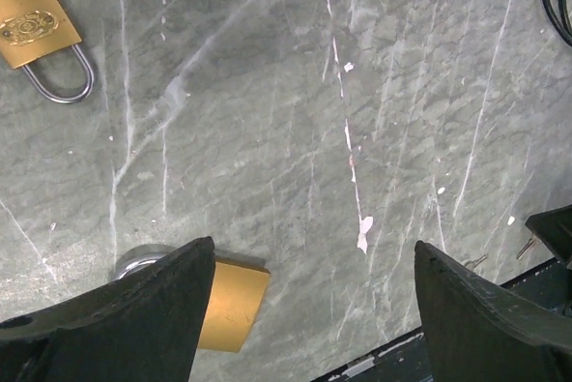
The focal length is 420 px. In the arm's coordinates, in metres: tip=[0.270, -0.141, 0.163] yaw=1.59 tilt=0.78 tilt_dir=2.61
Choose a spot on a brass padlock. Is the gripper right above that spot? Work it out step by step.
Brass padlock: at (22, 17)
Spot straight below the gripper: (218, 175)
Offset right in the image ≈ -0.094 m
Offset up in the image ≈ 0.090 m
Image right, in the arm's axes = (cos(yaw), sin(yaw)) = (cos(1.59), sin(1.59)) = (-0.019, 1.000)
Image up, in the arm's axes = (-sin(yaw), cos(yaw)) = (-1.000, -0.019)
Move = offset right * image right + offset up * image up = -0.094 * (-0.019, 1.000) + 0.090 * (-1.000, -0.019) = (-0.088, -0.096) m
Target = tip + move = (0.270, -0.141) + (-0.088, -0.096) = (0.182, -0.237) m
Distance to move = sqrt((-0.088)^2 + (-0.096)^2) = 0.130 m
Lined up (within 0.02 m)? 0.130 >= 0.02, so no
